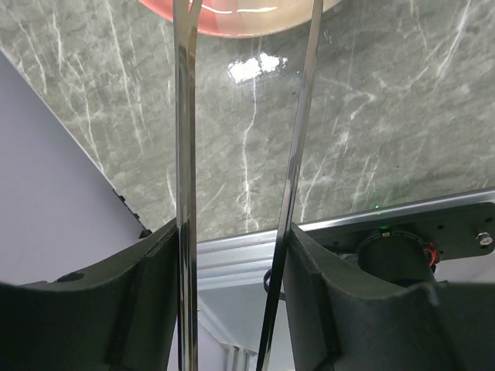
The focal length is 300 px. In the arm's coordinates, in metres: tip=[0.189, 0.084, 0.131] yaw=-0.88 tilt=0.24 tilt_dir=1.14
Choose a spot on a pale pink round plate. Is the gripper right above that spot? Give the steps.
Pale pink round plate: at (224, 18)
Where the gripper would land: (257, 114)
Gap right in the picture ≈ -0.022 m
Gap up in the picture ≈ 0.073 m
Picture right, in the arm's axes = (cos(yaw), sin(yaw)) = (cos(-0.88), sin(-0.88)) = (0.637, -0.771)
Picture up, in the arm's axes = (-sin(yaw), cos(yaw)) = (0.771, 0.637)
Move = gap right * picture right + gap up * picture up = -0.022 * (0.637, -0.771) + 0.073 * (0.771, 0.637) = (0.042, 0.063) m
Goal = tip + move = (0.189, 0.084) + (0.042, 0.063) = (0.231, 0.147) m
Distance to move = sqrt(0.042^2 + 0.063^2) = 0.076 m
Lined up (within 0.02 m)? 0.076 >= 0.02, so no
